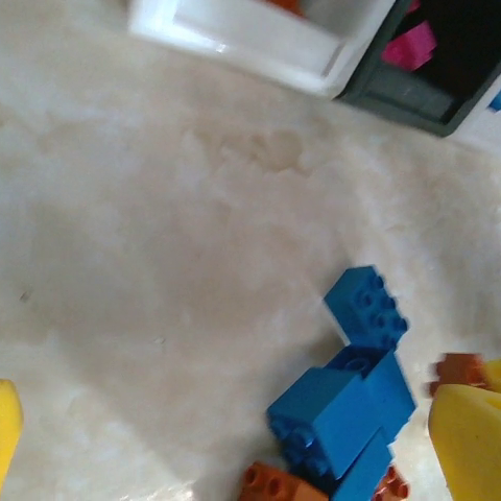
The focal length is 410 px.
<question>Which half of a non-mirrored copy of this photo contains the blue brick @ [359, 302], left or right?</question>
<answer>right</answer>
<question>To get the blue brick @ [359, 302] out of the picture by the longest sideways route, do I slide it right or left?</question>
<answer>left</answer>
